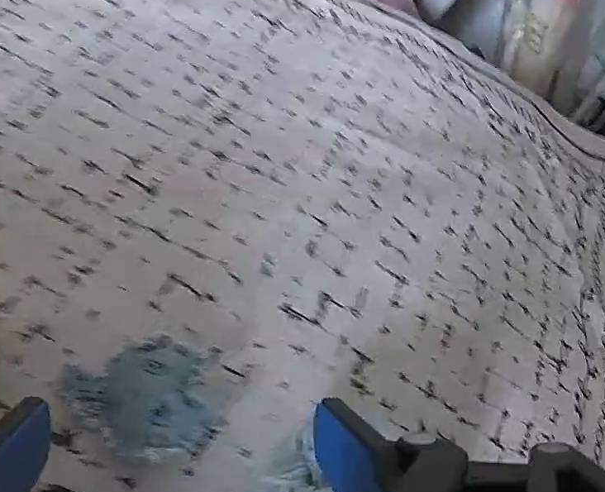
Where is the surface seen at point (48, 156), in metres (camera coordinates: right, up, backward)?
(-0.150, 0.055, -0.343)

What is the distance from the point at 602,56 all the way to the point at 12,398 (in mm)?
1166

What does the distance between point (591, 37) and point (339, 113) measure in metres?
0.827

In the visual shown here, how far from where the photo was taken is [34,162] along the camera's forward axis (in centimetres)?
33.6

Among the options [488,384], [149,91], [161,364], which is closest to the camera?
[161,364]

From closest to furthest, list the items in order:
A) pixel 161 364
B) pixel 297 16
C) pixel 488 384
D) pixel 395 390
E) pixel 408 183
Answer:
pixel 161 364 < pixel 395 390 < pixel 488 384 < pixel 408 183 < pixel 297 16

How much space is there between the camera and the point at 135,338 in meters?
0.294

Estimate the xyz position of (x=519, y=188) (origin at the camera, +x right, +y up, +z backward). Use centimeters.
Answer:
(19.1, 5.0, -51.4)

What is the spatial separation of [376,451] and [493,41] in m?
1.020

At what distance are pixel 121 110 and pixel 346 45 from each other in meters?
0.249

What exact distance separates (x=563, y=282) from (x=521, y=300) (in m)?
0.076

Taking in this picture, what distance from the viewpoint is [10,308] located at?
27.9 cm

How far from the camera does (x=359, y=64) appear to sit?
0.537m

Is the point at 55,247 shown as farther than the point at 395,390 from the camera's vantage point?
No

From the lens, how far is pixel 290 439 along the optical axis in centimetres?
29.3

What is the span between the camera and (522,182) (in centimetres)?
52.3

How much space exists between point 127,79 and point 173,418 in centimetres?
26.2

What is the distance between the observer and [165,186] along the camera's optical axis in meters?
0.363

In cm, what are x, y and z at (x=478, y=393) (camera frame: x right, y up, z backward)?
(11.2, -8.9, -36.5)

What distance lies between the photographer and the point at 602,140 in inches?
25.31

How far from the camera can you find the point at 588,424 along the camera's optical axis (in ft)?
1.292

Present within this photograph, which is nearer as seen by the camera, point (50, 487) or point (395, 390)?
point (50, 487)

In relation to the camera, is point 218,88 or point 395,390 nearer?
point 395,390
